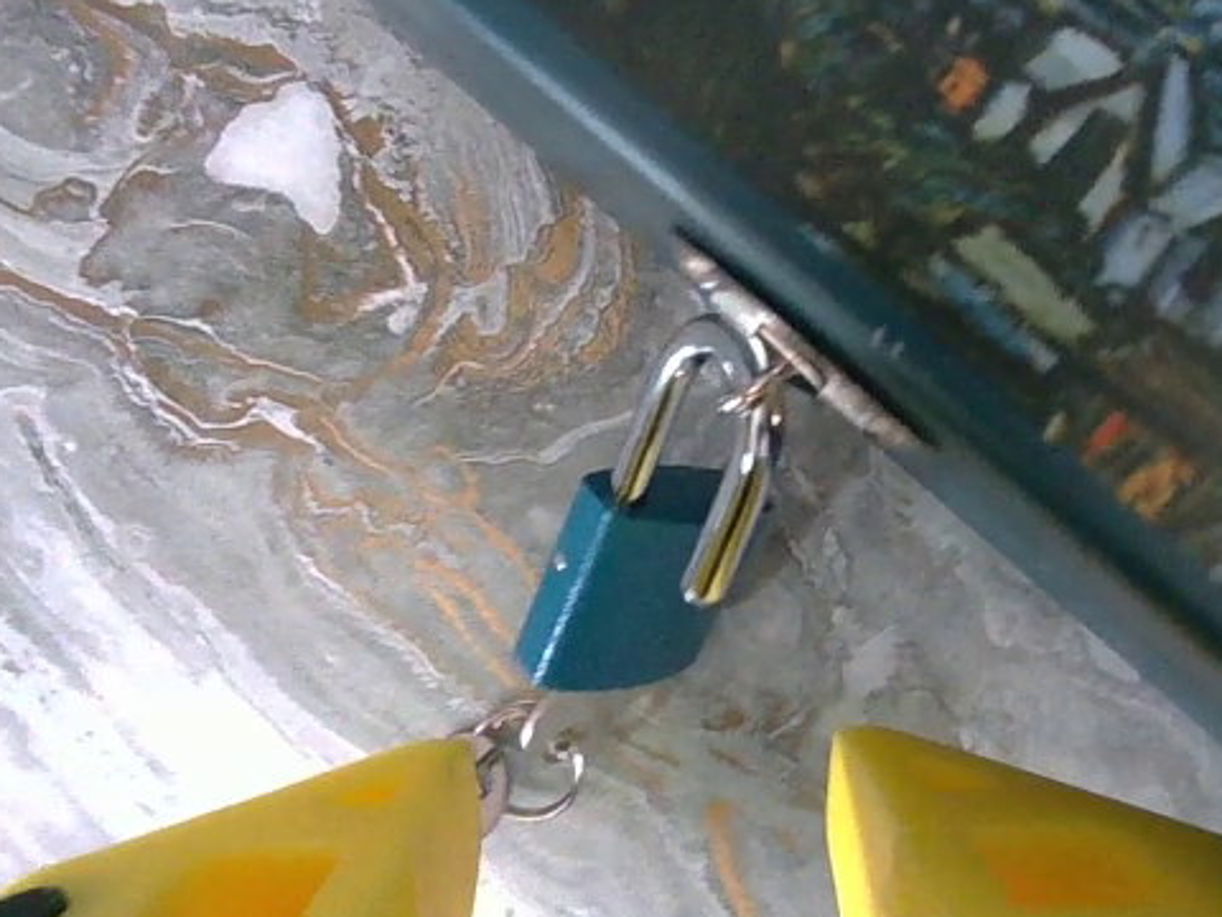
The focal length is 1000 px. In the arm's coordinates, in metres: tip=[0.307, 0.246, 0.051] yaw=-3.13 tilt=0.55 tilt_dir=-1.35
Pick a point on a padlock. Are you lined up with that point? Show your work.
Padlock: at (653, 543)
Spot straight below the gripper: (686, 705)
Offset right in the image ≈ -0.001 m
Offset up in the image ≈ 0.022 m
Image right, in the arm's axes = (cos(yaw), sin(yaw)) = (cos(-3.13), sin(-3.13)) = (-1.000, -0.012)
Image up, in the arm's axes = (-sin(yaw), cos(yaw)) = (0.012, -1.000)
Move = offset right × image right + offset up × image up = -0.001 × (-1.000, -0.012) + 0.022 × (0.012, -1.000) = (0.001, -0.022) m
Goal = tip + move = (0.307, 0.246) + (0.001, -0.022) = (0.308, 0.224) m
Length of the move = √(0.001² + (-0.022)²) = 0.022 m
Lined up (within 0.02 m)? 0.022 ≥ 0.02, so no
